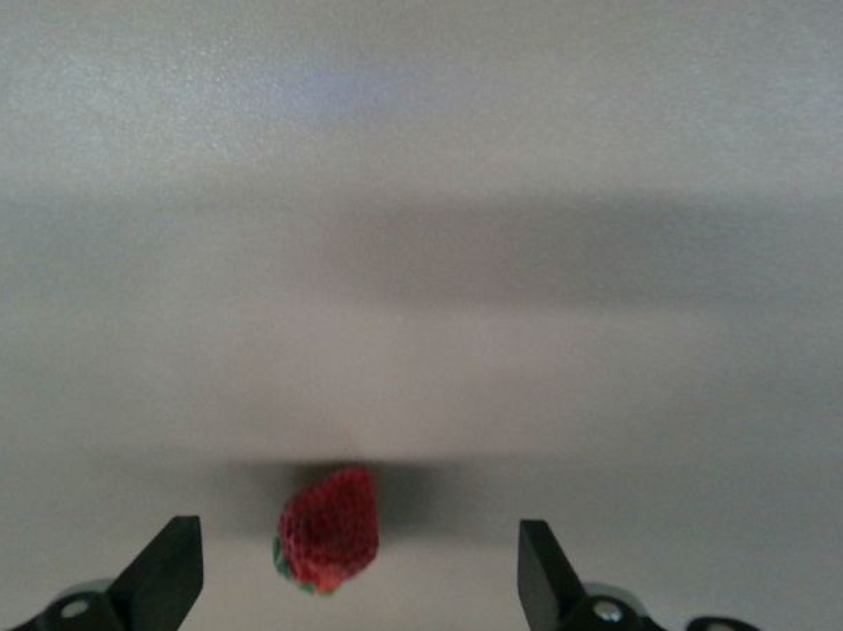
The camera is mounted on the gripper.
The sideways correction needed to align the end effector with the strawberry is 1.0 cm to the left.
